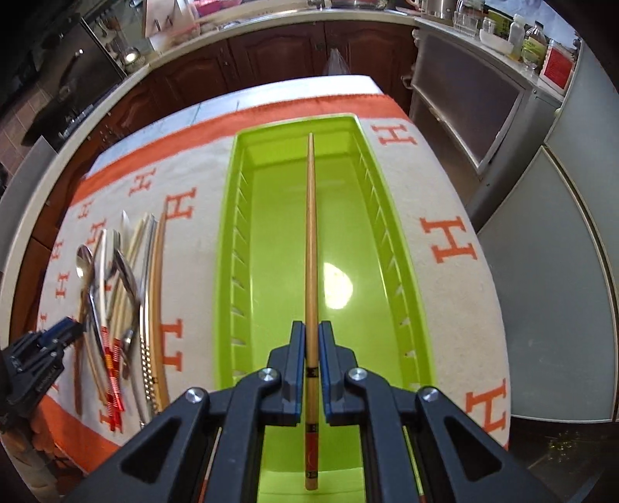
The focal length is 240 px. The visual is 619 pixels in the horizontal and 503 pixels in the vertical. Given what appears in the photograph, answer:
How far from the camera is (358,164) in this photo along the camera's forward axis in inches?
7.99

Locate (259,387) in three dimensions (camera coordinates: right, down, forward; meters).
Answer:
(-0.017, 0.041, 0.071)

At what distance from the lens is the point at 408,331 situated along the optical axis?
13.1 cm

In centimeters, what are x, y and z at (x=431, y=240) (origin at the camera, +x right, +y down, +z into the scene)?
(10.3, -2.2, 18.1)

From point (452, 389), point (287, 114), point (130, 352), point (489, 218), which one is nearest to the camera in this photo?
point (452, 389)

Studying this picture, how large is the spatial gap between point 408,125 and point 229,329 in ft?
0.998

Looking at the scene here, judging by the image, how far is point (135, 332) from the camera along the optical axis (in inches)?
6.88

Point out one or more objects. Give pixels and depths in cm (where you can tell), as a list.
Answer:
- green tray (226,271): 14.9 cm
- pale wooden chopstick (310,240)

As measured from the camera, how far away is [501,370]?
0.425 ft

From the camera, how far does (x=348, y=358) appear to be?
9.1 cm

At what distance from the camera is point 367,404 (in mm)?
64

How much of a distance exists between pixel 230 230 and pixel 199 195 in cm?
10.8

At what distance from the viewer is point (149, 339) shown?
168mm

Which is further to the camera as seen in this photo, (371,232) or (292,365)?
(371,232)

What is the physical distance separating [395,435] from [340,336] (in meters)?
0.110

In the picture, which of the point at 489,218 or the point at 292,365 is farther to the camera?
the point at 489,218

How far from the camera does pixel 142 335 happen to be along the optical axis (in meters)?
0.170

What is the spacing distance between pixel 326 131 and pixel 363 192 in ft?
0.239
